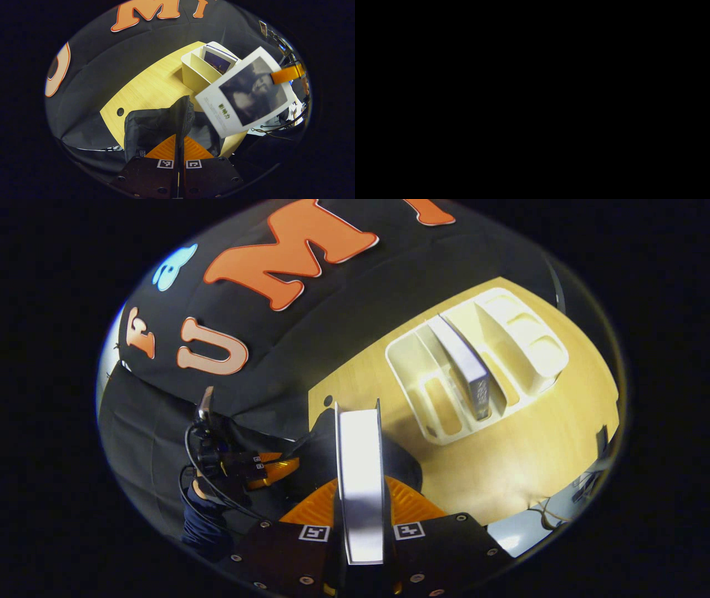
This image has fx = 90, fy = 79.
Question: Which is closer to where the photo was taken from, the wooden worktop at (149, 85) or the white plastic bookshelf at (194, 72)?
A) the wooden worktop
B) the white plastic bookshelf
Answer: B) the white plastic bookshelf

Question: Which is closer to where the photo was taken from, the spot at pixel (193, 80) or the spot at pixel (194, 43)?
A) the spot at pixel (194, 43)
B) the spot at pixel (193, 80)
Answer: B) the spot at pixel (193, 80)

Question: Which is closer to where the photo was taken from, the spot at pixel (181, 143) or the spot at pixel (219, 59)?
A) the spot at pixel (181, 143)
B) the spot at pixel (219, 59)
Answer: A) the spot at pixel (181, 143)

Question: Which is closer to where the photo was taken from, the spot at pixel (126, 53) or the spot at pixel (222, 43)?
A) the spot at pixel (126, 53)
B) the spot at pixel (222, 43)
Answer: A) the spot at pixel (126, 53)

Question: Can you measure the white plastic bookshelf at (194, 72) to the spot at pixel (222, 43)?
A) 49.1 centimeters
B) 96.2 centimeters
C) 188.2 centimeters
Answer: B) 96.2 centimeters

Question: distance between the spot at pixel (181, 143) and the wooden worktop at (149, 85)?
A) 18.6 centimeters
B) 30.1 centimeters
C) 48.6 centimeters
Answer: C) 48.6 centimeters

